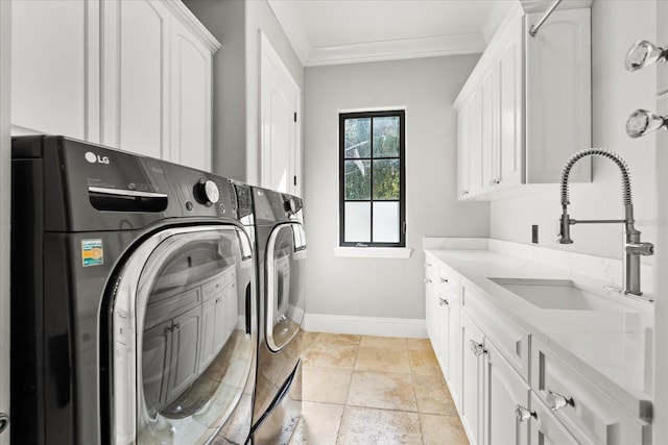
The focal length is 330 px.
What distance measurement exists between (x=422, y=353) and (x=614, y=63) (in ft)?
7.61

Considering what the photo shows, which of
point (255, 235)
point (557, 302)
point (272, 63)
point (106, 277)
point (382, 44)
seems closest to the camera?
point (106, 277)

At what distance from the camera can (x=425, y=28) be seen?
2.92 metres

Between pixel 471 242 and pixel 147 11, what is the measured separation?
113 inches

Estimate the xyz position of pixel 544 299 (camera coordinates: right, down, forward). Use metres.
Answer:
(1.01, 0.37, 1.56)

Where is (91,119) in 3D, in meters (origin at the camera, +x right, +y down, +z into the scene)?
(-0.86, -0.37, 1.15)

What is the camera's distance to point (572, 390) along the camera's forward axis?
0.72m

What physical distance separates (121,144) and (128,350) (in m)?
0.98

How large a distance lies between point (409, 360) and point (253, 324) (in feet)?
6.36

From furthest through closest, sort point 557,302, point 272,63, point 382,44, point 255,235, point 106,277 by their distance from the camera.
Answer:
point 382,44
point 272,63
point 557,302
point 255,235
point 106,277

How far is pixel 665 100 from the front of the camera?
527 millimetres

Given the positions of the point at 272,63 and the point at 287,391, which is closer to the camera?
the point at 287,391

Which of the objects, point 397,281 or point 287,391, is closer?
point 287,391

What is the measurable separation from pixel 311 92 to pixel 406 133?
1.06 m

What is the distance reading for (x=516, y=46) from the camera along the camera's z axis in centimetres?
173

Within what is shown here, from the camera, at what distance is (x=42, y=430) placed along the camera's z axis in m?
0.53

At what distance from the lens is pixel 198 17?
197cm

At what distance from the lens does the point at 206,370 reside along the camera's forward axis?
871 mm

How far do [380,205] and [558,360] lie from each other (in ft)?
8.56

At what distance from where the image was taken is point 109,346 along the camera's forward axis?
22.6 inches

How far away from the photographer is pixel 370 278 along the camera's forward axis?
328cm

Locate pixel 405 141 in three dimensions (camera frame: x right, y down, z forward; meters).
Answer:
(0.71, -0.81, 3.24)

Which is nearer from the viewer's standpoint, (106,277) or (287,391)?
(106,277)
